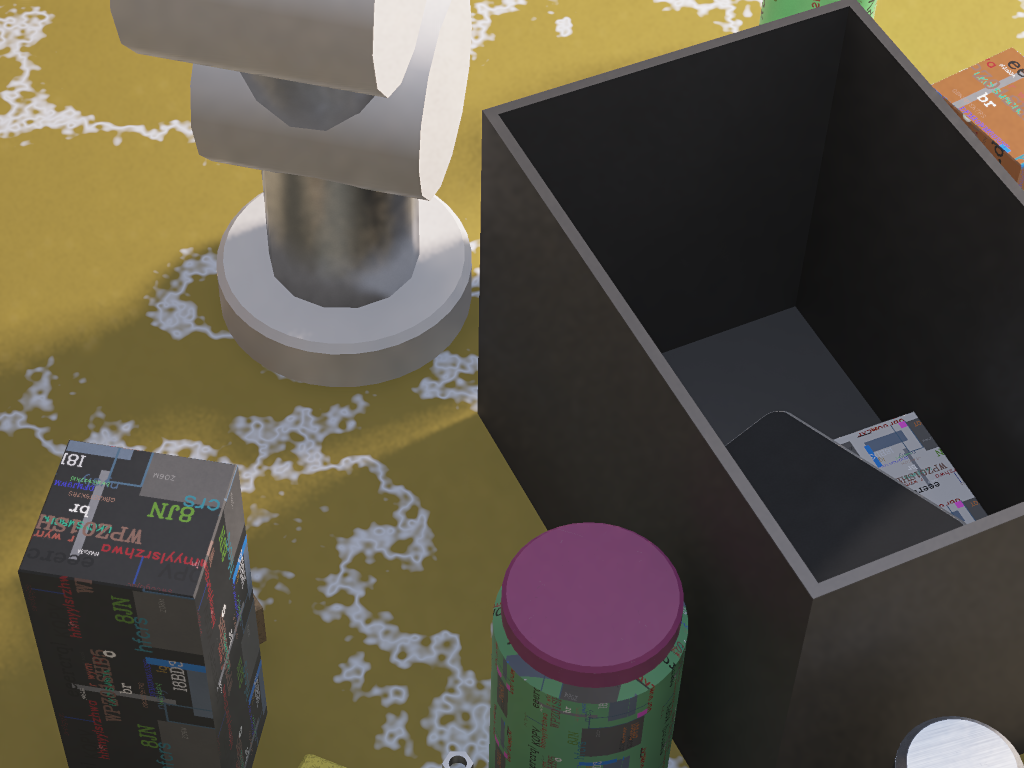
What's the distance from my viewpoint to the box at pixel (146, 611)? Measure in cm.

86.9 cm

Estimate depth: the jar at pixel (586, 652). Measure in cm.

89.3 cm

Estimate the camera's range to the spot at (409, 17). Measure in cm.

97.1 cm

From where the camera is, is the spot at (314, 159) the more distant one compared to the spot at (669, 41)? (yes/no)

no

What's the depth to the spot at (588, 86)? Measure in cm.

101.6 cm

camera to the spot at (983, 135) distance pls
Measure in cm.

129.0 cm

